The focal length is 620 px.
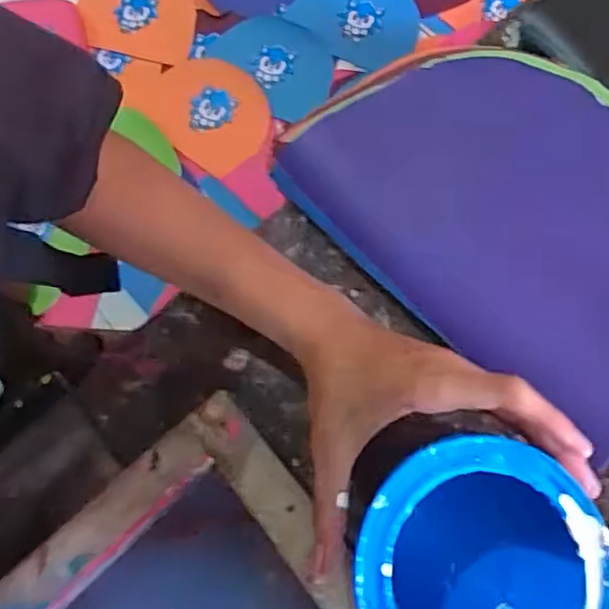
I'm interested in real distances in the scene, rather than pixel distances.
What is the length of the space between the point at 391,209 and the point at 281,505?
0.799 feet

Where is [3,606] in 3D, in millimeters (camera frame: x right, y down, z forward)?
(-164, 164, 410)

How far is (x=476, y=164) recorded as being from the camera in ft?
1.570

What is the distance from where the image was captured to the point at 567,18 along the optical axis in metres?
0.450

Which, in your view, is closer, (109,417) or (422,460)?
(422,460)

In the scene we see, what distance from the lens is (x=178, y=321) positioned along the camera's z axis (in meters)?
0.474

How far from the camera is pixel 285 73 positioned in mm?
1217

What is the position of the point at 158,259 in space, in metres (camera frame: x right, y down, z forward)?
(-0.092, -0.032, 0.418)

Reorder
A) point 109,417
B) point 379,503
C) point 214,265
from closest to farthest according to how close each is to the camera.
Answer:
1. point 379,503
2. point 214,265
3. point 109,417

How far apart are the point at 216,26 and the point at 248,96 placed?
0.171 metres

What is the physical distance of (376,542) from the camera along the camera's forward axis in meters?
0.292

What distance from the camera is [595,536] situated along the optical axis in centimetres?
27.7

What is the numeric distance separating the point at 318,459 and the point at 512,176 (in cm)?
26.6

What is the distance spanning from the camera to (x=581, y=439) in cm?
30.4

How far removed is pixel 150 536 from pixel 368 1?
112.8 cm

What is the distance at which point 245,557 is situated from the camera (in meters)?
0.430

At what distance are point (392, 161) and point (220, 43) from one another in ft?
2.908

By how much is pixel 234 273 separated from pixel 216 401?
80 millimetres

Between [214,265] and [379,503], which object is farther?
[214,265]

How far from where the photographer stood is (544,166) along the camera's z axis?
1.489 feet

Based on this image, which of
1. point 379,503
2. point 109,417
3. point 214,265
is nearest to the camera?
point 379,503

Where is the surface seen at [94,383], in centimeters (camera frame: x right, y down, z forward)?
(-14.4, 5.1, 48.0)

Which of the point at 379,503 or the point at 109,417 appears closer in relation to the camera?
the point at 379,503
